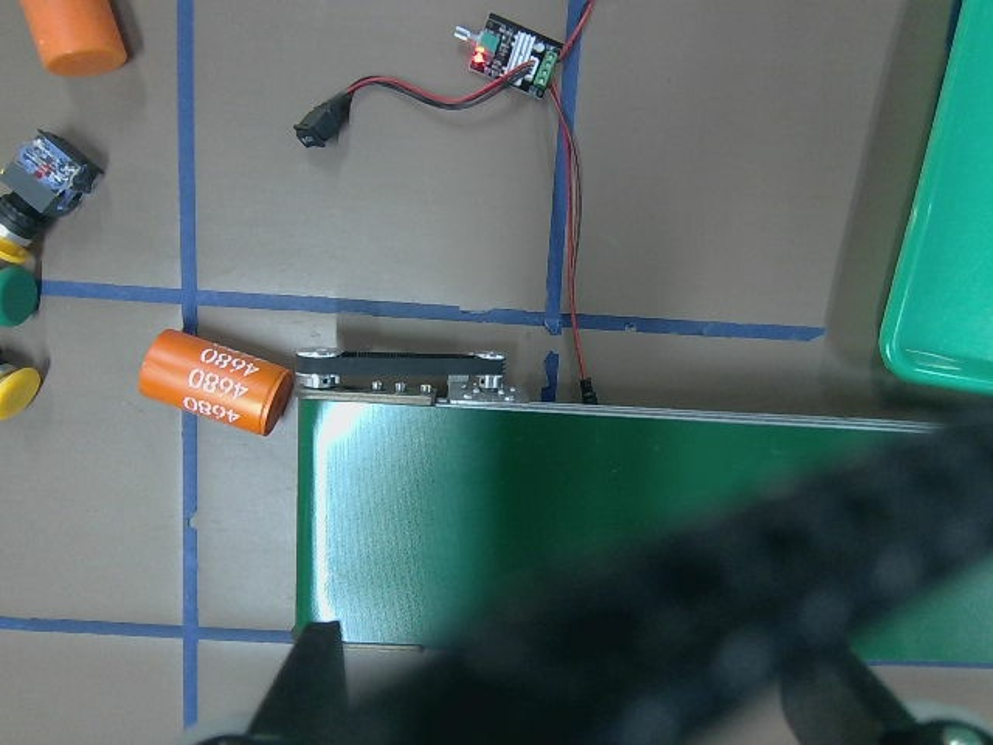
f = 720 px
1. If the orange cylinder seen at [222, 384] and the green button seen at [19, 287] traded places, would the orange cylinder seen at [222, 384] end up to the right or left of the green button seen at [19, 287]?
left
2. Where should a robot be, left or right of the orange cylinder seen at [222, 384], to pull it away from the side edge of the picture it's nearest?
right
